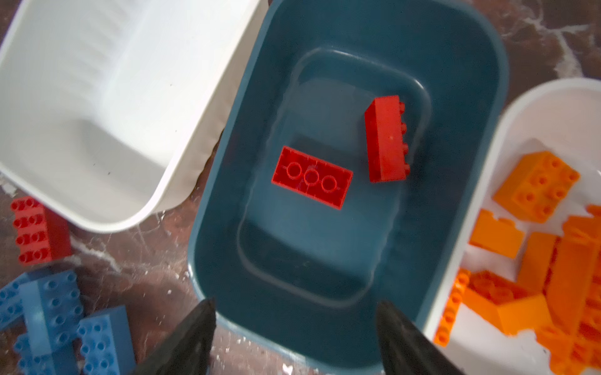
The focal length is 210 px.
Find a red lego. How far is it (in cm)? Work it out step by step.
Location: (385, 127)
Opposite edges: (383, 97), (390, 181)
Span in pixels = √((390 − 383)² + (181 − 97)²) = 84 px
True span ≈ 6.4 cm
Distance = focal length × true span / span in pixels = 210 × 6.4 / 84 = 16.0 cm
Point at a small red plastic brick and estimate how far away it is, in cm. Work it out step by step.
Location: (320, 180)
Opposite edges: (277, 164), (347, 191)
Span in pixels = √((347 − 277)² + (191 − 164)²) = 75 px
True span ≈ 6.4 cm
Distance = focal length × true span / span in pixels = 210 × 6.4 / 75 = 17.9 cm
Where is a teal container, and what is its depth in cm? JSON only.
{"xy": [297, 264], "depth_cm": 20.4}
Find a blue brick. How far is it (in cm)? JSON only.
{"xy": [103, 331], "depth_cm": 20.1}
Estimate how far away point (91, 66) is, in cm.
21.0
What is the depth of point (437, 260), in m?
0.135
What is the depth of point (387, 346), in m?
0.082
